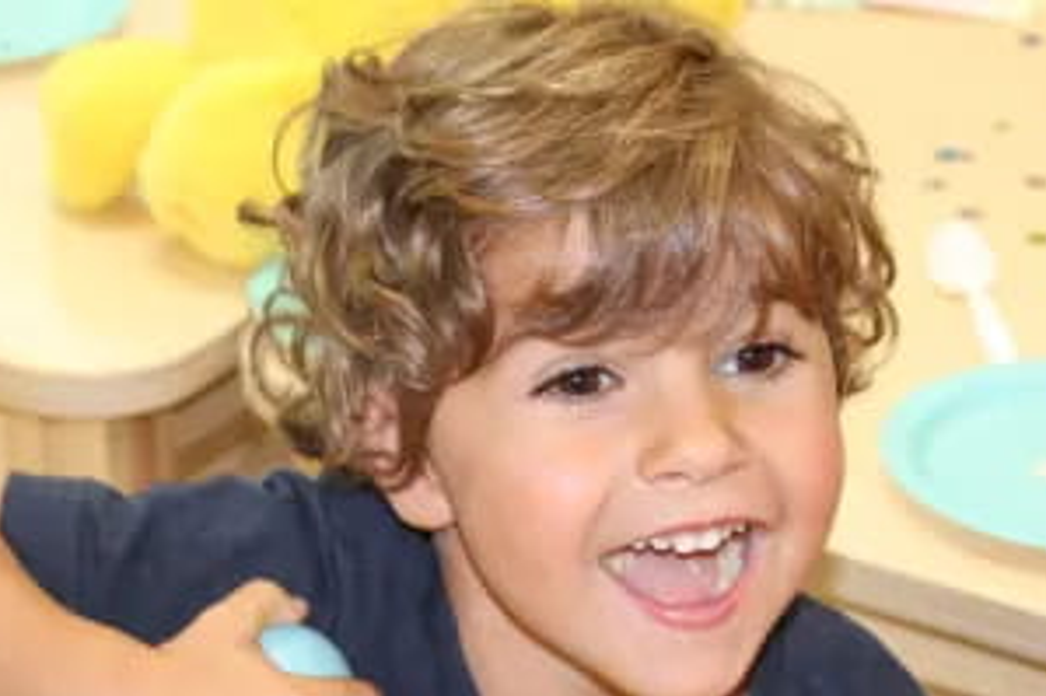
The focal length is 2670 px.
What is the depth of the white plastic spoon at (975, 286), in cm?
134.1
